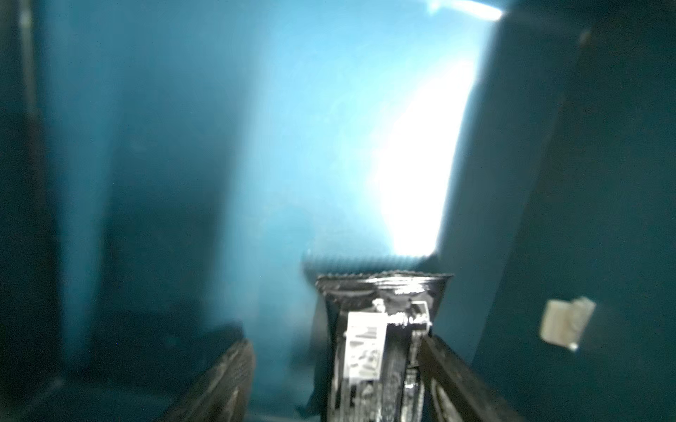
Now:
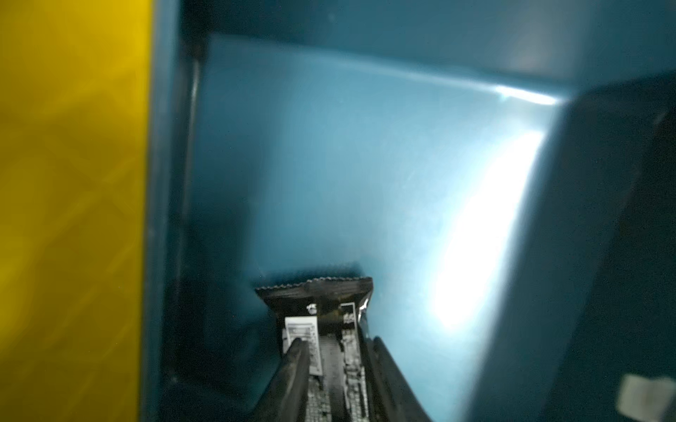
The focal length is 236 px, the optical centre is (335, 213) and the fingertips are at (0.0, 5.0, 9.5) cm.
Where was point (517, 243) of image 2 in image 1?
[457, 179]
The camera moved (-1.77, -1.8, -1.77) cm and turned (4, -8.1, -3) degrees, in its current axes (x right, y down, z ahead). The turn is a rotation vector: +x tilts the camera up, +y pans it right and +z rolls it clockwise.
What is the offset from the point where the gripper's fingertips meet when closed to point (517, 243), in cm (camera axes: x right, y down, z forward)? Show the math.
Match in image 1: (457, 179)
Lens distortion: small, but non-square pixels can throw off triangulation
Depth by eye ≈ 10.1 cm
Right of the camera = (x − centre x) × depth / focal length = (517 − 335) × 10.1 / 236 = 7.8 cm
Down from the camera = (y − centre y) × depth / focal length = (243 − 213) × 10.1 / 236 = 1.3 cm
Offset = (right, down, depth) − fingertips = (7.8, 1.3, 10.1) − (0.0, 5.0, 9.5) = (7.8, -3.7, 0.6) cm
Would closing now pinch that exact spot? no
